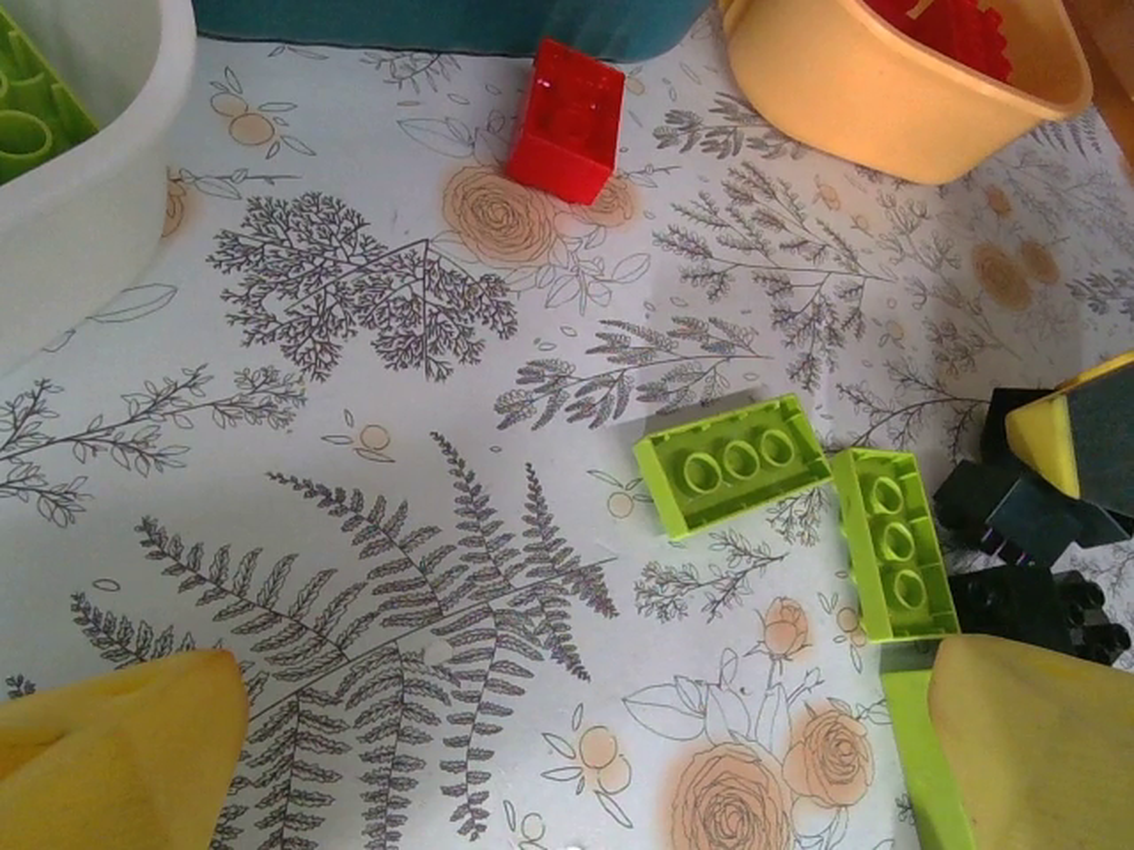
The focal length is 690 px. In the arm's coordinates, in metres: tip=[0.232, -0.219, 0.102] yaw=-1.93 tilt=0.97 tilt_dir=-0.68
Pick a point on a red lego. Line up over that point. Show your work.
Red lego: at (564, 146)
Where the gripper would land: (437, 713)
Gap right in the picture ≈ 0.021 m
Gap up in the picture ≈ 0.164 m
Picture right, in the arm's axes = (cos(yaw), sin(yaw)) = (cos(-1.93), sin(-1.93)) = (-0.352, -0.936)
Picture up, in the arm's axes = (-sin(yaw), cos(yaw)) = (0.936, -0.352)
Move = gap right · picture right + gap up · picture up = 0.021 · (-0.352, -0.936) + 0.164 · (0.936, -0.352) = (0.146, -0.077) m
Target = tip + move = (0.232, -0.219) + (0.146, -0.077) = (0.378, -0.296) m
Distance to move = √(0.146² + (-0.077)²) = 0.165 m
Lined up before moving (within 0.02 m)? 0.165 ≥ 0.02, so no
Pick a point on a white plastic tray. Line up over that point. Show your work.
White plastic tray: at (80, 216)
Where the gripper would land: (437, 713)
Gap right in the picture ≈ -0.083 m
Gap up in the picture ≈ 0.077 m
Picture right, in the arm's axes = (cos(yaw), sin(yaw)) = (cos(-1.93), sin(-1.93)) = (-0.352, -0.936)
Picture up, in the arm's axes = (-sin(yaw), cos(yaw)) = (0.936, -0.352)
Move = gap right · picture right + gap up · picture up = -0.083 · (-0.352, -0.936) + 0.077 · (0.936, -0.352) = (0.101, 0.051) m
Target = tip + move = (0.232, -0.219) + (0.101, 0.051) = (0.333, -0.168) m
Distance to move = √(0.101² + 0.051²) = 0.113 m
Lined up before moving (within 0.02 m)? 0.113 ≥ 0.02, so no
